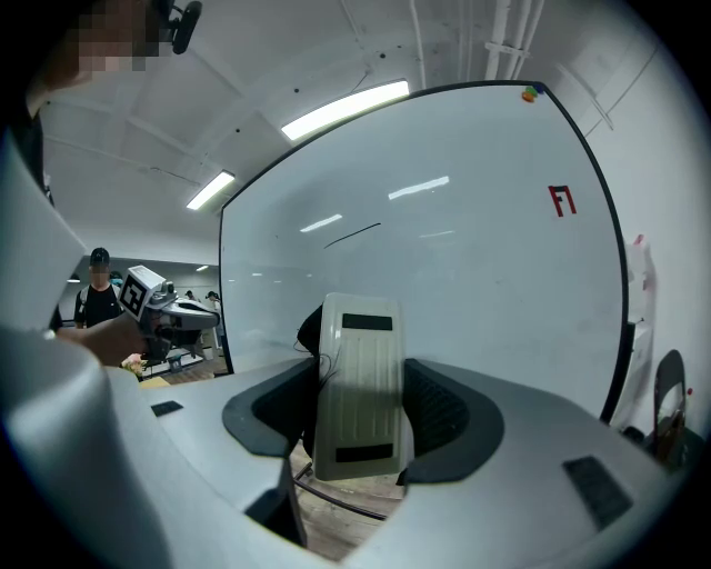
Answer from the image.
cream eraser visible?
Yes.
